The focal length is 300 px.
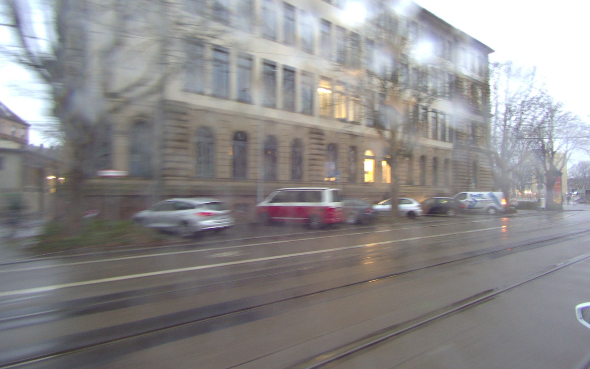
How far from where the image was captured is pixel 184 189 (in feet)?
55.2

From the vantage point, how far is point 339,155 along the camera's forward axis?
2417 cm

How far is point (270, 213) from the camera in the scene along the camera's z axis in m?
16.0

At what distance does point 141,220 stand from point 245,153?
8.42 m

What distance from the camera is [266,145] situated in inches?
814

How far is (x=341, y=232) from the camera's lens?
38.8 ft

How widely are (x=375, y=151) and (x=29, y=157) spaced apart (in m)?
30.9

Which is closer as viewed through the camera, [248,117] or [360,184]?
[248,117]

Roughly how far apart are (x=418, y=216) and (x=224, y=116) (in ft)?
45.1

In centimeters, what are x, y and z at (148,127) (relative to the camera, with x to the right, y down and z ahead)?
(-837, -319, 1704)

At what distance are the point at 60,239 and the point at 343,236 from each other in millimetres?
8778

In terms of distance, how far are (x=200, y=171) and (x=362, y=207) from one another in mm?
10439

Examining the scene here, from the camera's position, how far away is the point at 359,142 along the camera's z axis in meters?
25.4

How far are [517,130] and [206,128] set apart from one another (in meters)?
28.4

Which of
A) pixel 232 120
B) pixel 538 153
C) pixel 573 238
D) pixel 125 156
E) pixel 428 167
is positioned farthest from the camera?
pixel 538 153

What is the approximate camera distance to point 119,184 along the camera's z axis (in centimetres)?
1584

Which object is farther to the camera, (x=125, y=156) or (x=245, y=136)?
(x=245, y=136)

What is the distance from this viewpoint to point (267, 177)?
66.6 ft

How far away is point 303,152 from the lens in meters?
22.3

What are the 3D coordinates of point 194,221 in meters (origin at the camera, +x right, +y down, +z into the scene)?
(-3.87, 1.27, 11.36)

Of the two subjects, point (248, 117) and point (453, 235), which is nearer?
point (453, 235)

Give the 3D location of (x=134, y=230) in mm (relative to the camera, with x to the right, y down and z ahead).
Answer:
(-5593, 1438, 10386)

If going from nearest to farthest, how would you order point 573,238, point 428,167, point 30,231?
point 573,238 < point 30,231 < point 428,167
